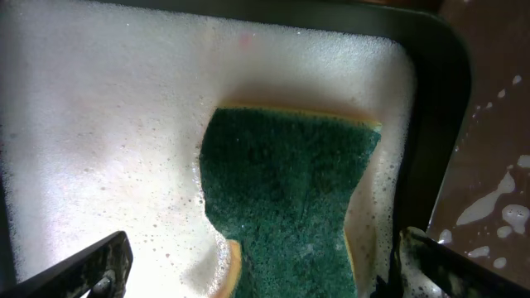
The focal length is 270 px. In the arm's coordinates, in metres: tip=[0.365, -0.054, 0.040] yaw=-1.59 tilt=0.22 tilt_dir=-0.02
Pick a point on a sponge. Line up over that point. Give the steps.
Sponge: pixel (286, 190)
Going straight down, the gripper lands at: (264, 212)
Offset right in the image ≈ 0.010 m
Offset up in the image ≈ 0.011 m
Image right, in the arm's axes = (cos(yaw), sin(yaw)) = (cos(-1.59), sin(-1.59)) = (-0.019, -1.000)
Image up, in the arm's axes = (-sin(yaw), cos(yaw)) = (1.000, -0.019)
Move = offset right × image right + offset up × image up = 0.010 × (-0.019, -1.000) + 0.011 × (1.000, -0.019) = (0.011, -0.010) m
Target = tip + move = (0.365, -0.054) + (0.011, -0.010) = (0.376, -0.064) m
Length of the move = √(0.011² + (-0.010)²) = 0.015 m
Lined up before moving (within 0.02 m)? 0.015 < 0.02, so yes
